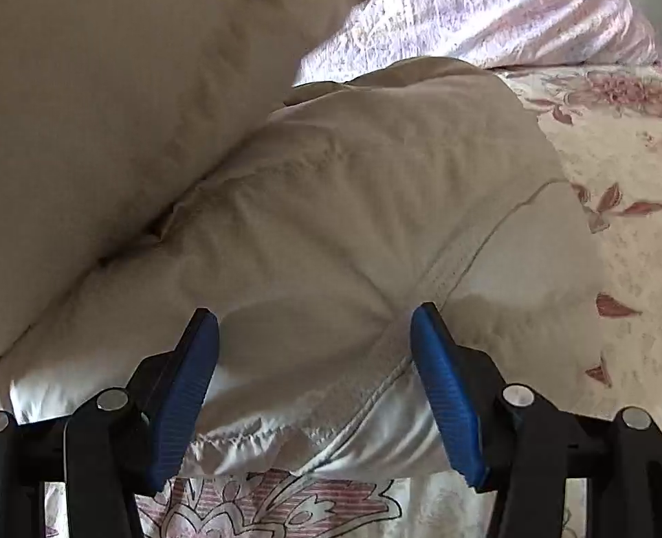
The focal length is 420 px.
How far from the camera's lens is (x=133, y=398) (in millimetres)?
71

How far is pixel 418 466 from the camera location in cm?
11.0

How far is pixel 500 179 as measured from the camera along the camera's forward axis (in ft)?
0.373

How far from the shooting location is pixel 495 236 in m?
0.110

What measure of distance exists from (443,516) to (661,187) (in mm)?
230

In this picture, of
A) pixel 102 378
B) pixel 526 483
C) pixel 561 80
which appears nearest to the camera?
pixel 526 483

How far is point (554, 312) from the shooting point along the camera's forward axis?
0.106m

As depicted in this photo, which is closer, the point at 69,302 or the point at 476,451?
the point at 476,451

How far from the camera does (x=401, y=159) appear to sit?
114mm

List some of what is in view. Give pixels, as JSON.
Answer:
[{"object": "jacket", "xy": [152, 38]}]

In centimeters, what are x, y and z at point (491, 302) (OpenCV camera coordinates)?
(4.2, 1.0, 10.6)

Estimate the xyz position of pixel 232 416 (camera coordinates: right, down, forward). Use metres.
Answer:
(-0.026, 0.041, 0.108)

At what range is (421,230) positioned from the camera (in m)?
0.110

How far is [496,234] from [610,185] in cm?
16.7

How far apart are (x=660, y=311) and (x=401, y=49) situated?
0.404 meters

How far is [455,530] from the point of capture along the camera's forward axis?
113mm

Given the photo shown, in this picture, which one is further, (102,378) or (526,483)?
(102,378)

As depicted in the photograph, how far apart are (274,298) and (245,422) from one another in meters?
0.036
